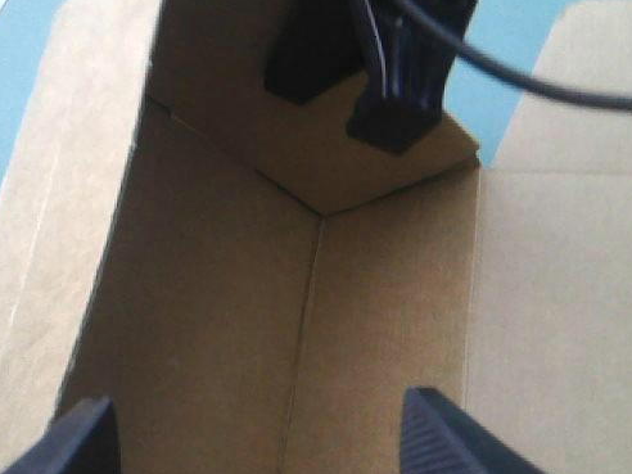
distance from fingertips to the box at pixel x=280, y=344 (cm):
24
